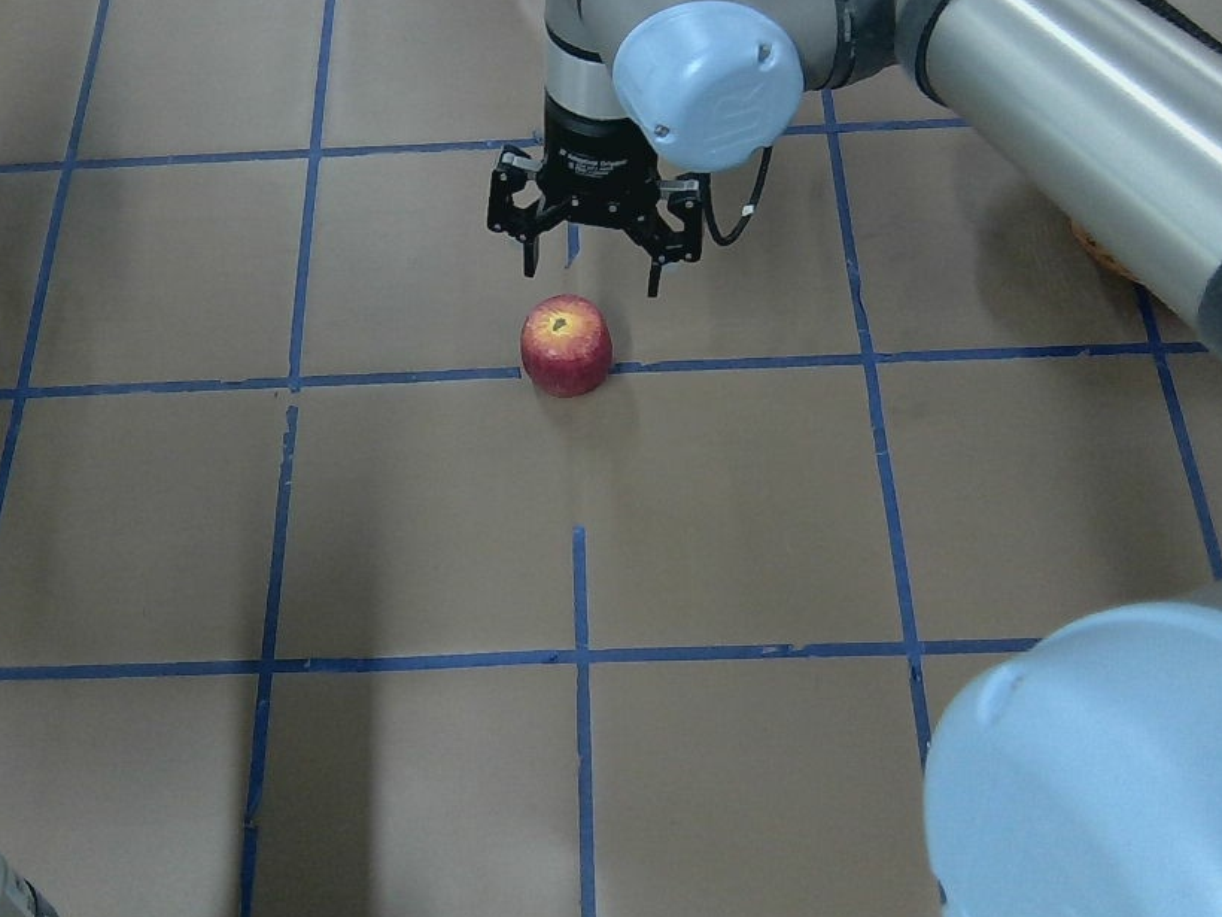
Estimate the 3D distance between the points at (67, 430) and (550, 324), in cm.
42.4
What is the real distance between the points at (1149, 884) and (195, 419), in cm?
81.3
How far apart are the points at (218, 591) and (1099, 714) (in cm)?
72.6
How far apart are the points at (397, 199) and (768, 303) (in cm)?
35.3
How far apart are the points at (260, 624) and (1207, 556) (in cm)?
73.1
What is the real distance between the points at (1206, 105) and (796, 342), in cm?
53.3
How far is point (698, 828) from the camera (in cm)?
73.1
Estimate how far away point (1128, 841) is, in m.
0.197
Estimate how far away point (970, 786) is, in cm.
24.9
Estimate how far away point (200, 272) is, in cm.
94.7
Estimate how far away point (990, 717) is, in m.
0.237
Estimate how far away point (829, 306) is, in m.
0.899
